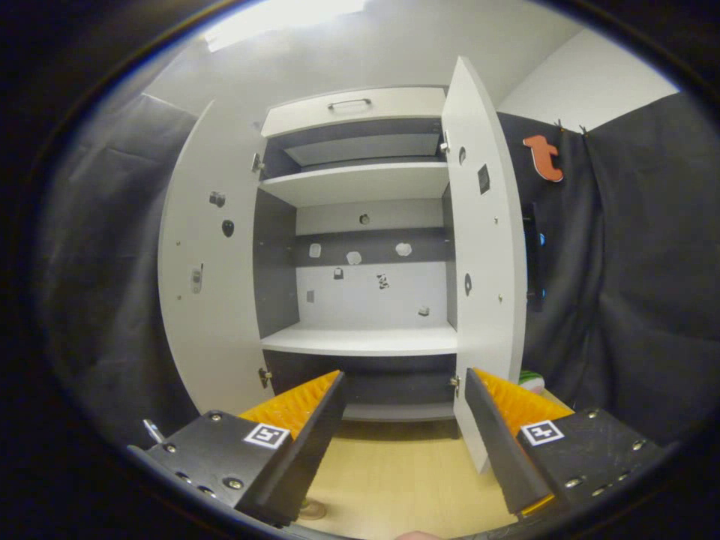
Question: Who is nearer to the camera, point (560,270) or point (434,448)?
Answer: Point (434,448)

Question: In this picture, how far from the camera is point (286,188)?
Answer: 58.8 cm

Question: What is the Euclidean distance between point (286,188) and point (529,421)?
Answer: 67.1 cm

